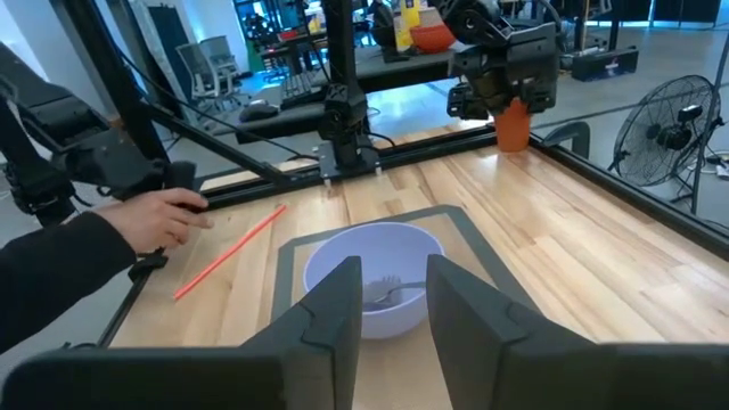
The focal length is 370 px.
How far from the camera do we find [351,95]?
2.255 ft

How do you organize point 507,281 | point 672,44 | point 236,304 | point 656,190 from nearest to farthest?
1. point 507,281
2. point 236,304
3. point 656,190
4. point 672,44

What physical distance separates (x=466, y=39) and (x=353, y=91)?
0.758ft

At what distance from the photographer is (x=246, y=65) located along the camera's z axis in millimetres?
5152

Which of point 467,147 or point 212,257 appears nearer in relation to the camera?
point 212,257

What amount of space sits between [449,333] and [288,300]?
41.7 centimetres

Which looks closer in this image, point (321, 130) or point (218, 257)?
point (218, 257)

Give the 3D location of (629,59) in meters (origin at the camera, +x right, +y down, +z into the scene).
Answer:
(2.697, -1.495, 3.693)

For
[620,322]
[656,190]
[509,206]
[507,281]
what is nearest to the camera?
[620,322]

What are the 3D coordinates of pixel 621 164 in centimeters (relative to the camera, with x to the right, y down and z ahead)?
(125.8, -21.1, 177.8)

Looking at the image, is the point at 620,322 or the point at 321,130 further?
the point at 321,130

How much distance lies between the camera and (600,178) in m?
0.567

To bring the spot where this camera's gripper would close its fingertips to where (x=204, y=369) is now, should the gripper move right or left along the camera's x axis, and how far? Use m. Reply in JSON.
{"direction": "left", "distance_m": 0.026}

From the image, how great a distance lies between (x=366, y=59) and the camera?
46.02 inches

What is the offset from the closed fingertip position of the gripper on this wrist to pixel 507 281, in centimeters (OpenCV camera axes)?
(15.9, 6.8, 32.2)

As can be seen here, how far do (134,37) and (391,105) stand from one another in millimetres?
3089

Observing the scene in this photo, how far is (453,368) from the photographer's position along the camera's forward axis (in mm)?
83

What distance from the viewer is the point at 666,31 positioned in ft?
16.234

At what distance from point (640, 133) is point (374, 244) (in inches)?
74.02

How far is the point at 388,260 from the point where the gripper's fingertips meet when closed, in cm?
34.7

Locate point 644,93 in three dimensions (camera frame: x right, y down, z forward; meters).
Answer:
(2.449, -0.990, 3.178)

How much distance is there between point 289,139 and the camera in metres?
1.081

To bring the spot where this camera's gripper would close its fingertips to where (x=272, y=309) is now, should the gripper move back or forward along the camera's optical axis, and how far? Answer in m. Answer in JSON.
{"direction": "forward", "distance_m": 0.358}

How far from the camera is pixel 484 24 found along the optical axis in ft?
1.676

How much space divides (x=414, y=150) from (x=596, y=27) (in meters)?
4.698

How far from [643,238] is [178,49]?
532.6 centimetres

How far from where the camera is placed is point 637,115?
5.559 feet
